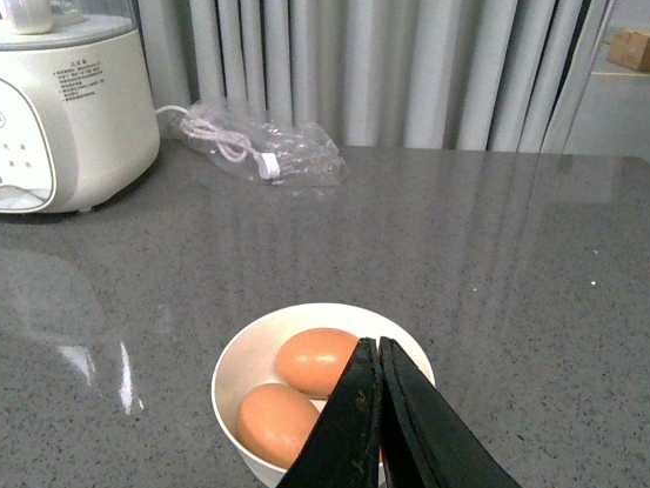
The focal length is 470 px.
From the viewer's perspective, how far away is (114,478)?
25.0cm

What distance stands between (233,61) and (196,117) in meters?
0.092

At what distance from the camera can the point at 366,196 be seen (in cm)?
55.6

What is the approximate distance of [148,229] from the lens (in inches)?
18.97

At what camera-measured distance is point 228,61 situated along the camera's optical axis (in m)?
0.639

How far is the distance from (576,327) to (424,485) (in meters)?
0.346

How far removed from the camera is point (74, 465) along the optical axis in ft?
0.843

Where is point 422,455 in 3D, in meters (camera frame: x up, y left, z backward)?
(-0.031, -0.014, -0.067)

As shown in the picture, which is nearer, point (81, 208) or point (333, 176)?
point (81, 208)

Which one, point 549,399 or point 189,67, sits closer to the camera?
point 549,399

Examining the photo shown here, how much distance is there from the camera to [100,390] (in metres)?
0.302

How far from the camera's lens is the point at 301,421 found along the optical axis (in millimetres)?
235

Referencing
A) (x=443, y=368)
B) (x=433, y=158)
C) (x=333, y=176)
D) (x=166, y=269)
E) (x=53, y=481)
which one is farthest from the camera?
(x=433, y=158)

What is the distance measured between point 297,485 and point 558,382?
0.996ft

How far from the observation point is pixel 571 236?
1.573 ft

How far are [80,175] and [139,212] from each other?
0.241 ft

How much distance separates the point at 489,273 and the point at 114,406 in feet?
1.043

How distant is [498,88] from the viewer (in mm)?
661

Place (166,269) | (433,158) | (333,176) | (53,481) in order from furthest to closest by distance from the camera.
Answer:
(433,158)
(333,176)
(166,269)
(53,481)

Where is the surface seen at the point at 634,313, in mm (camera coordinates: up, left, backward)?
(-56, -250, -373)

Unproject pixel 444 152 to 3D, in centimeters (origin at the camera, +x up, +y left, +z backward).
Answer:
(13.5, -17.6, -68.8)

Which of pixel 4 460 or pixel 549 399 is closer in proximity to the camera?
pixel 4 460

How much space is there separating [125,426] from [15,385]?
8.9cm
